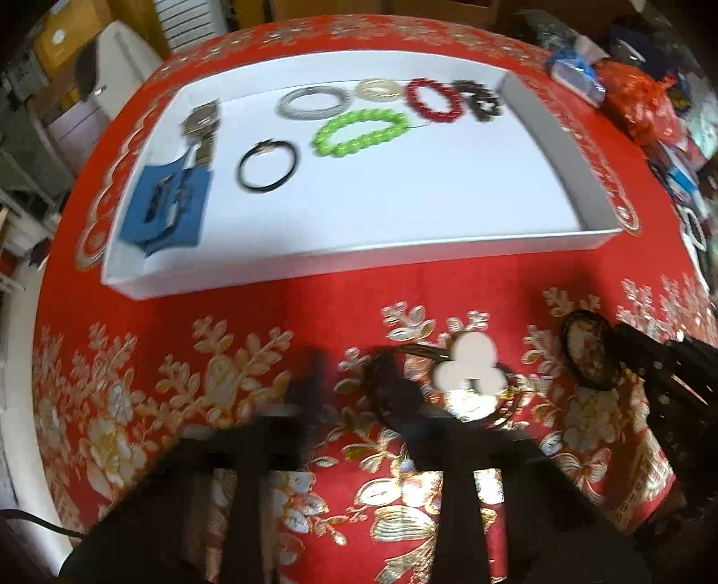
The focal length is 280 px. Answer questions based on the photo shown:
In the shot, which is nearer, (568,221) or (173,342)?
(173,342)

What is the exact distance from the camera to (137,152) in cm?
18.7

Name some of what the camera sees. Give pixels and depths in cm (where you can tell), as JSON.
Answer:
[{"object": "white tray", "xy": [560, 157], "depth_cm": 17.0}, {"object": "white flower", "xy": [469, 366], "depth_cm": 12.2}, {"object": "black hair tie", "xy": [266, 165]}, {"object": "blue hair clip", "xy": [168, 205], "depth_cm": 13.4}]

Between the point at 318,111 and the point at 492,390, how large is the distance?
0.736 ft

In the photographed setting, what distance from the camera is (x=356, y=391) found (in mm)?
126

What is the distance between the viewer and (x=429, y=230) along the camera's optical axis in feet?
0.501

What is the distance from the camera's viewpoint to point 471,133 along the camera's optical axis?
0.605 feet

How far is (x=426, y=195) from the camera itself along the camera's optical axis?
0.527 feet

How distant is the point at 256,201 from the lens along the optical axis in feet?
0.516

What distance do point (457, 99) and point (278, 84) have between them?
167 mm

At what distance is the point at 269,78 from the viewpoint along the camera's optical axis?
0.191 m

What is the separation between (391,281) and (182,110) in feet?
0.811

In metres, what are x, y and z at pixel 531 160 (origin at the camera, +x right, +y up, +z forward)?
(0.150, 0.114, 0.180)

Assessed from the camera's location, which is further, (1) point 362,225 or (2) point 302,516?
(1) point 362,225

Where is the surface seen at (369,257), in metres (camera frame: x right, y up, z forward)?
(0.007, 0.017, 0.128)

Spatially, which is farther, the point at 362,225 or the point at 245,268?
the point at 362,225

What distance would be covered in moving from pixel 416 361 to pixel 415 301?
0.031m

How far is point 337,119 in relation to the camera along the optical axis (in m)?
0.176
